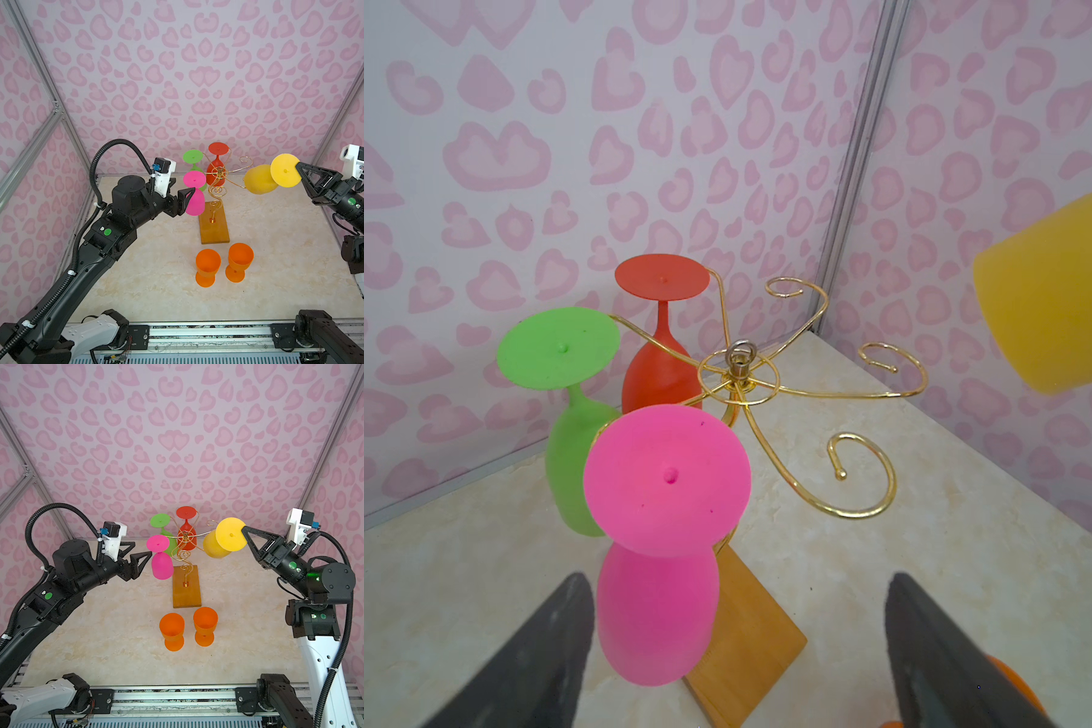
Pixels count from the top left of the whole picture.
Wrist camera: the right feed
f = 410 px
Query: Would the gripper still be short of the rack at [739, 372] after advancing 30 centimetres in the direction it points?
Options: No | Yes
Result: No
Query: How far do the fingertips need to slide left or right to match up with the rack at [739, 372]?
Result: Right 0.6 centimetres
